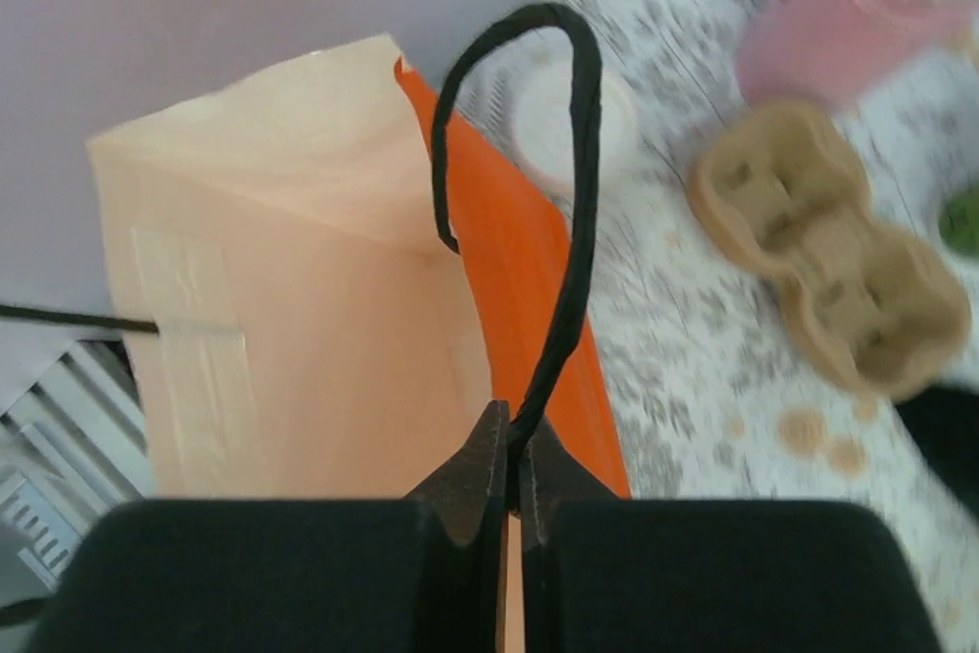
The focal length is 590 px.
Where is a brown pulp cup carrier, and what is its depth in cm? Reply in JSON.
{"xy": [874, 302], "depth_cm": 42.5}
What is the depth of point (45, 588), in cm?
41.4
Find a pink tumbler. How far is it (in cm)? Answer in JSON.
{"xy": [823, 46], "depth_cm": 37.5}
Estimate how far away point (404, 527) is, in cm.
3.4
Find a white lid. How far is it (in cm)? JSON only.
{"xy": [539, 119], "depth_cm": 40.9}
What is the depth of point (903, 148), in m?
0.471
